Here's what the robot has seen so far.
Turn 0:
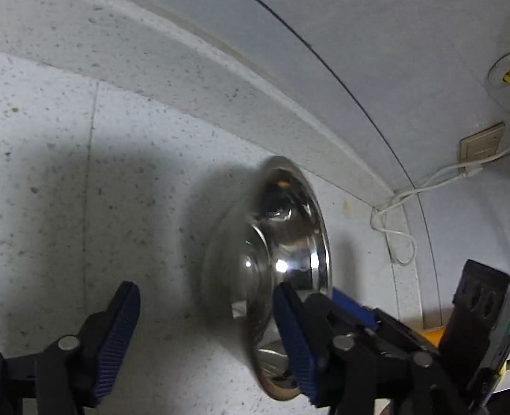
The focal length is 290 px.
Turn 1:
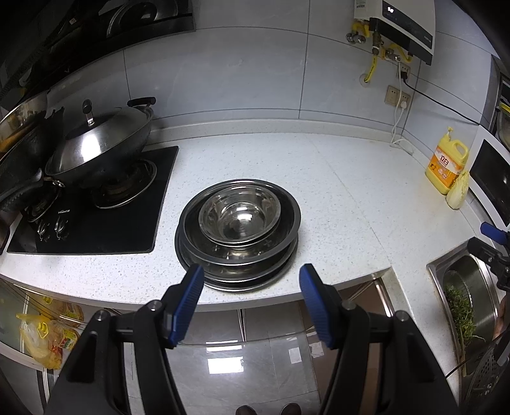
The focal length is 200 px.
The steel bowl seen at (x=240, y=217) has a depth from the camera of 0.331 m.
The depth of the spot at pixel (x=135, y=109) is 0.373 m.
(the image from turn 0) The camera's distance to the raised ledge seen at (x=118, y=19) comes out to 0.086 m.
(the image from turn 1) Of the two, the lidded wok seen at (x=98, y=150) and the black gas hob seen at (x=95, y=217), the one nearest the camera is the lidded wok.
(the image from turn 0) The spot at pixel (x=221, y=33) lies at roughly 0.120 m from the camera.
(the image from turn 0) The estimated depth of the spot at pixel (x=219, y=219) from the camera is 0.156 m.
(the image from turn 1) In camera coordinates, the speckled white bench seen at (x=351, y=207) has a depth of 0.399 m.
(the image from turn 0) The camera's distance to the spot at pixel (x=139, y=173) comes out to 0.124 m.
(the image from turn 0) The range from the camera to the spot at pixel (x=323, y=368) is 0.069 m.
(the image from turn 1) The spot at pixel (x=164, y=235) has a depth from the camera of 0.334 m.
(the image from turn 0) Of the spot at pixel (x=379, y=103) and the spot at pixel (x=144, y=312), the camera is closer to the spot at pixel (x=144, y=312).
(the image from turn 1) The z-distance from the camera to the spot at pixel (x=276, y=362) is 0.778 m.
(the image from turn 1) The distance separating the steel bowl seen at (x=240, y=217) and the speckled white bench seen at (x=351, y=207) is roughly 0.251 m.
